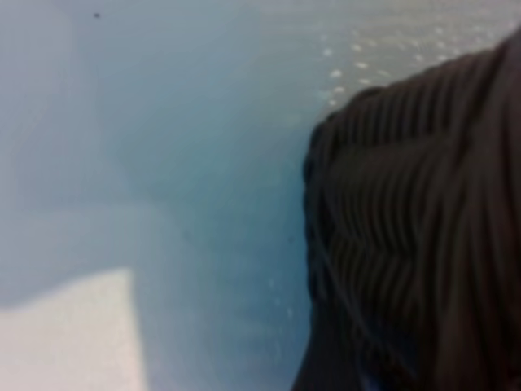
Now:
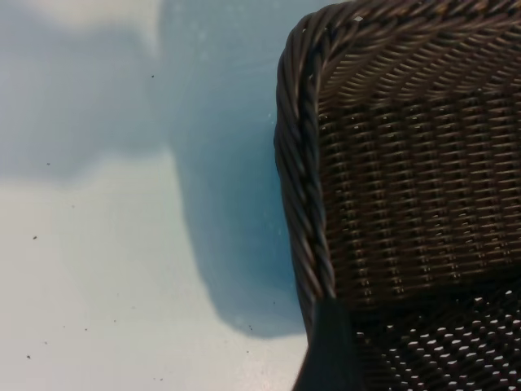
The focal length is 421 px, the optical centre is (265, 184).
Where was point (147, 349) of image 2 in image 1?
out of view
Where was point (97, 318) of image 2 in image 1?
out of view
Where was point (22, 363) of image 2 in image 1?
out of view
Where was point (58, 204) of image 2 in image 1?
out of view
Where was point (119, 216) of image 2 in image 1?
out of view
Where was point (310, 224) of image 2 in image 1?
moved
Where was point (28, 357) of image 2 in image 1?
out of view
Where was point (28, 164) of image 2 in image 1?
out of view
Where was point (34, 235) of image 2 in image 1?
out of view
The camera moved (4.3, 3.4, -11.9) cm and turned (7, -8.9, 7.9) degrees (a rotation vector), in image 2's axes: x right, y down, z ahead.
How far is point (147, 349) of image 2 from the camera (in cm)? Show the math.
Same point in image 1: out of view, so can't triangulate
Estimated depth ≈ 14.8 cm
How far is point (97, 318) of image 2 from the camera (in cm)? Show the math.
Same point in image 1: out of view, so can't triangulate
Estimated depth ≈ 14.3 cm
